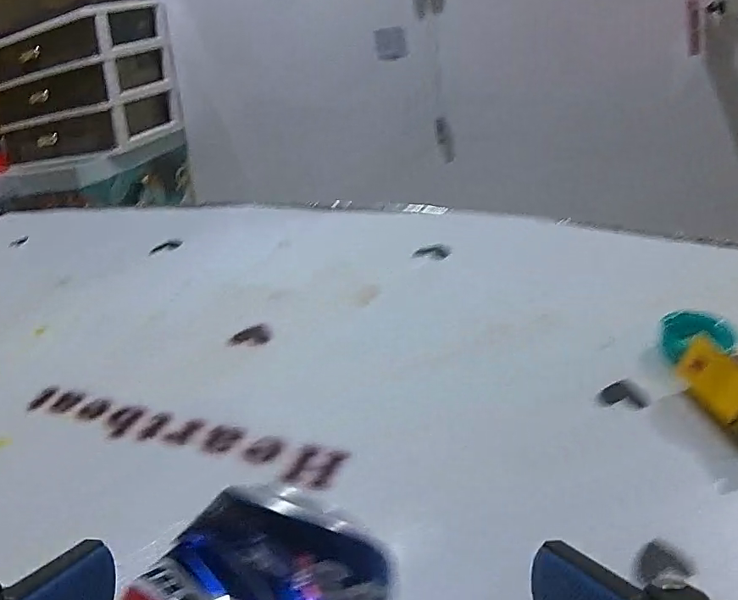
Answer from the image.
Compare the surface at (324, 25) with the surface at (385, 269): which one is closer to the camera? surface at (385, 269)
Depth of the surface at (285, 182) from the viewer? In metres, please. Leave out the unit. 1.236
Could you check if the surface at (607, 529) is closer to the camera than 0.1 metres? No.
